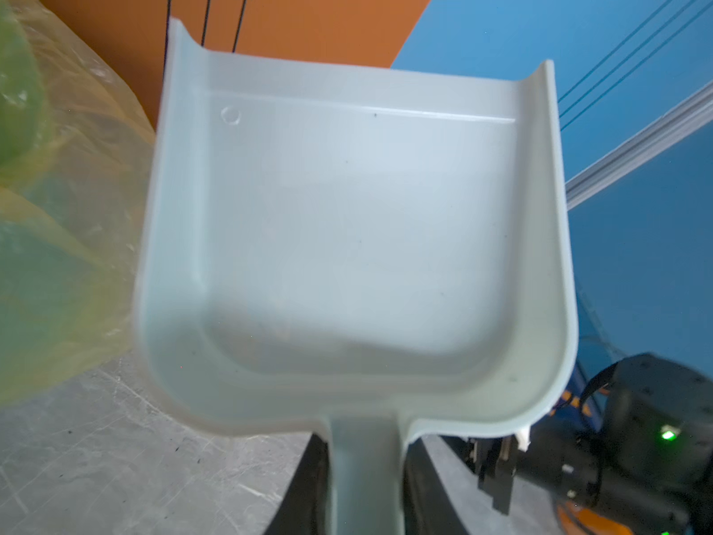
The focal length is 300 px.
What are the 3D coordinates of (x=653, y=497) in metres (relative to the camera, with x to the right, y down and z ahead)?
(0.212, 0.153, 0.210)

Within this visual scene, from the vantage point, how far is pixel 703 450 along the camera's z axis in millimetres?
181

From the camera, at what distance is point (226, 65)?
111 millimetres

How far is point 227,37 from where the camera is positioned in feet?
1.246

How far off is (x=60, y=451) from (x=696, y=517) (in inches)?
19.96

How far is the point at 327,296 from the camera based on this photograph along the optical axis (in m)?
0.109

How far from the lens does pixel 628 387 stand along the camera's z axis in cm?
20.3

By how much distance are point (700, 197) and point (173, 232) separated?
0.867 m

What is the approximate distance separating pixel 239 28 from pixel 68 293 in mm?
376

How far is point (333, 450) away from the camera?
74 millimetres

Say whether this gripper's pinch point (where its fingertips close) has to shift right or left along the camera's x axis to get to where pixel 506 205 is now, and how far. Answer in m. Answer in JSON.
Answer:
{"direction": "right", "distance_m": 0.055}

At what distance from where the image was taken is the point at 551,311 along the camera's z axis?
0.092 m

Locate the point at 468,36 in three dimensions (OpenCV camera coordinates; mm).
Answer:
(163, -314, 425)

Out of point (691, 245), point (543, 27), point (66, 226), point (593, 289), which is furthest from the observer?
point (593, 289)

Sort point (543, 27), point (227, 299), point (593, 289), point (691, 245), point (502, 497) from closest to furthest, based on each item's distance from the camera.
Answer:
point (227, 299) → point (502, 497) → point (543, 27) → point (691, 245) → point (593, 289)

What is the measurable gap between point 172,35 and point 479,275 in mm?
130

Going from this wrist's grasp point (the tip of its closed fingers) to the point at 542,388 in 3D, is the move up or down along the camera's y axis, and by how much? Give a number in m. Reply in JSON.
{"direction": "up", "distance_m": 0.018}

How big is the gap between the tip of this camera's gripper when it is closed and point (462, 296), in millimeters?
55

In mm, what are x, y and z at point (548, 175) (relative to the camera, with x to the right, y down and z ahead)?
(67, -30, 102)

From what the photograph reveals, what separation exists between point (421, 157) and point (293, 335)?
78 millimetres

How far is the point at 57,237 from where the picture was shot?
12.9 cm

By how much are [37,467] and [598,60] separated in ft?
2.804

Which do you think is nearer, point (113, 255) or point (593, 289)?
point (113, 255)

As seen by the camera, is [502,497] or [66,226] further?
[502,497]

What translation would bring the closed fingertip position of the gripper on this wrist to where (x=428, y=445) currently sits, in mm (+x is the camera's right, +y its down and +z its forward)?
(113, 214, 382)

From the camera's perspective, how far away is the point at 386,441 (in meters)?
0.076

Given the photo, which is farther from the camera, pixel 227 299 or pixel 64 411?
pixel 64 411
